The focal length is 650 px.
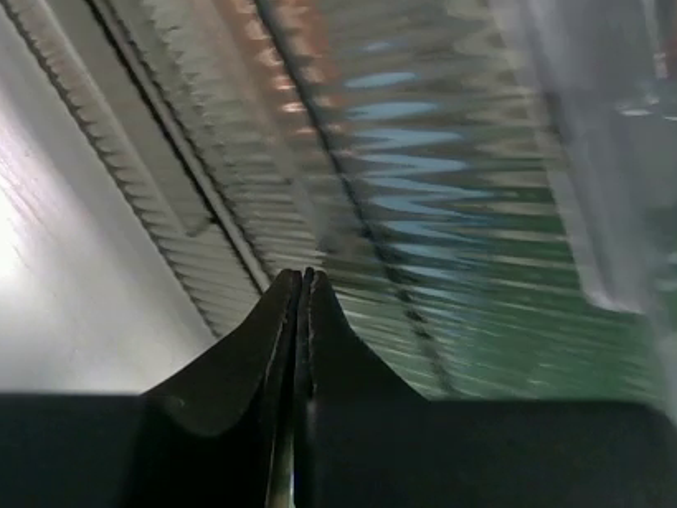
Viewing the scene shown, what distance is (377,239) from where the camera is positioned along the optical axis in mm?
121

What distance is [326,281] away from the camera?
0.135 meters

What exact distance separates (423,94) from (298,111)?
0.029m

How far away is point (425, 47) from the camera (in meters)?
0.085

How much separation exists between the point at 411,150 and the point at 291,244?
5.3cm

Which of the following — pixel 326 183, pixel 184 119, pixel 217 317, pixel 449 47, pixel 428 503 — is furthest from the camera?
pixel 217 317

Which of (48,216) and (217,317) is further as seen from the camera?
(217,317)

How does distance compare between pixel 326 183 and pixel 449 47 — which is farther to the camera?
pixel 326 183

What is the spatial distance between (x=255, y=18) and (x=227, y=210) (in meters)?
0.061

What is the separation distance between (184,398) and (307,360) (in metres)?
0.021

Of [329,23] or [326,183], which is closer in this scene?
[329,23]

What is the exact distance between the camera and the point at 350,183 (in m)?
0.115

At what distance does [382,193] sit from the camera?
0.364 ft

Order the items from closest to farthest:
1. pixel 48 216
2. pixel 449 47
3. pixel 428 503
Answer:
pixel 428 503, pixel 449 47, pixel 48 216

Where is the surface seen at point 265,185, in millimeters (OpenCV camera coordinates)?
(-16, -15, 136)

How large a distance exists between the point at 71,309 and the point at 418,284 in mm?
121

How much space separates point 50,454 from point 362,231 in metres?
0.093

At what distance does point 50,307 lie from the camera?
0.191 meters

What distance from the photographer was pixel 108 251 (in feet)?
0.658

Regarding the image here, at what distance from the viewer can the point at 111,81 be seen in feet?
0.464

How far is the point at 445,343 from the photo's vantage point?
0.129m

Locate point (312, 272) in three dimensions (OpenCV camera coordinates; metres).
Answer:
(-0.006, 0.004, 0.140)

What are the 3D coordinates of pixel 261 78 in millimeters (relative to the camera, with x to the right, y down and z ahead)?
(-14, -31, 112)
